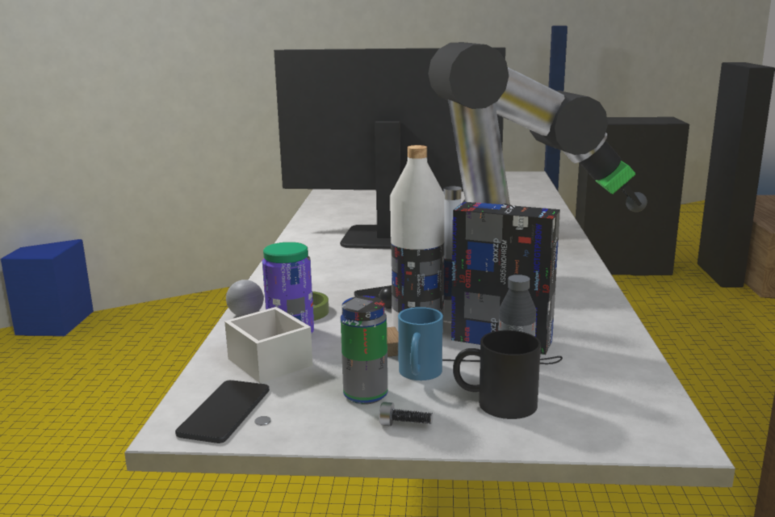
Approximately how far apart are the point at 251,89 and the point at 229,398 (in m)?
2.844

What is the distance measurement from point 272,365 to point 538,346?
0.390 meters

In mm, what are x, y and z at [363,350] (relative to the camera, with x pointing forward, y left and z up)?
(996, 32, -123)

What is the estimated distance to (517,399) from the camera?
97.6 cm

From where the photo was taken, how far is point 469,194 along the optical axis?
53.95 inches

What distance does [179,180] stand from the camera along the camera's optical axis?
360.5 centimetres

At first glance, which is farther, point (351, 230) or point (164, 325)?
point (164, 325)

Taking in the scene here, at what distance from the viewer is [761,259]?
3593 millimetres

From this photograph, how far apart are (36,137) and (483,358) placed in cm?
290.0

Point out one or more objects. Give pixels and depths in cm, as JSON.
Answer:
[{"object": "box", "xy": [496, 257], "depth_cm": 114.7}, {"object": "bottle", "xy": [417, 237], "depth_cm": 117.8}]

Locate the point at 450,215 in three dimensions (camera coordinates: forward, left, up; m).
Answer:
(1.251, -0.106, 0.073)

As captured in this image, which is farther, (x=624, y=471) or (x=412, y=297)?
(x=412, y=297)

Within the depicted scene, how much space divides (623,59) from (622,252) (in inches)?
58.94

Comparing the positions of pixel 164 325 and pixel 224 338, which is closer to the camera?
pixel 224 338

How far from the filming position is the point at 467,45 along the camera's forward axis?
125.8 centimetres

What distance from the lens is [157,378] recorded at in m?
2.911

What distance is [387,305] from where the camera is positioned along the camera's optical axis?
4.389 ft

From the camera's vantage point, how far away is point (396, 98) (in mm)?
1663
